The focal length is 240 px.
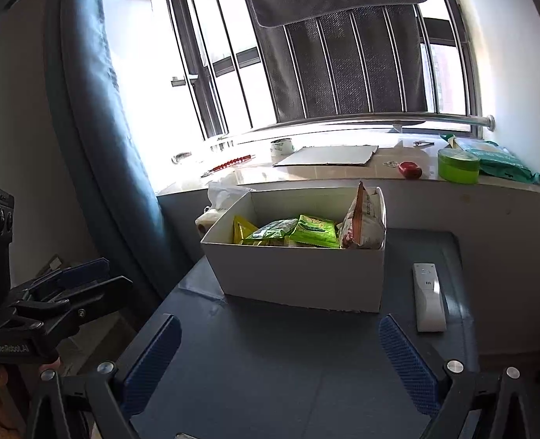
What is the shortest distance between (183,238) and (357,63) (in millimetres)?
892

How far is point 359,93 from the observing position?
2.476 feet

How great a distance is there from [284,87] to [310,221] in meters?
0.665

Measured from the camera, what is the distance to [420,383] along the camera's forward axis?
5.8 centimetres

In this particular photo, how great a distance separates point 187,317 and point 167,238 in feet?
1.398

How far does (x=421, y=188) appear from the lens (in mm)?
426

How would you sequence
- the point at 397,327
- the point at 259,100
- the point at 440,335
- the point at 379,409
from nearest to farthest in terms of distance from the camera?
the point at 397,327, the point at 379,409, the point at 440,335, the point at 259,100

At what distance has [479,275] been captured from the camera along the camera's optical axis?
42.9 cm

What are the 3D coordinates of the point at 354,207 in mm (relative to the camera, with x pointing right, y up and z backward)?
(99, 16, -269)

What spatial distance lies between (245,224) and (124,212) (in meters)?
0.432

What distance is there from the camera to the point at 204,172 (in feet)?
2.802

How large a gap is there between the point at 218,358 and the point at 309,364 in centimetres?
13.5

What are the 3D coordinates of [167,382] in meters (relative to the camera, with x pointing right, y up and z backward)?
(-0.160, -0.239, -0.276)

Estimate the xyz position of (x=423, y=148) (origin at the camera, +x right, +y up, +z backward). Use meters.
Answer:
(0.463, 0.231, -0.606)

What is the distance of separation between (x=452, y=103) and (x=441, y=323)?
2.735 ft

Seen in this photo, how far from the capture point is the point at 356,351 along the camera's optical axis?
0.880 feet

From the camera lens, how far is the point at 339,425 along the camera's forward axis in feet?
0.606

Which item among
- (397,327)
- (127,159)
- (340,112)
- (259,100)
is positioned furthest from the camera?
(259,100)

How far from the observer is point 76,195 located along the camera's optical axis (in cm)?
62.0

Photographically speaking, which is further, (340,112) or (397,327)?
(340,112)

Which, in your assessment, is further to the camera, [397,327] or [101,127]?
[101,127]

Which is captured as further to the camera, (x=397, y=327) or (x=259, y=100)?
(x=259, y=100)

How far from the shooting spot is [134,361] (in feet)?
0.222
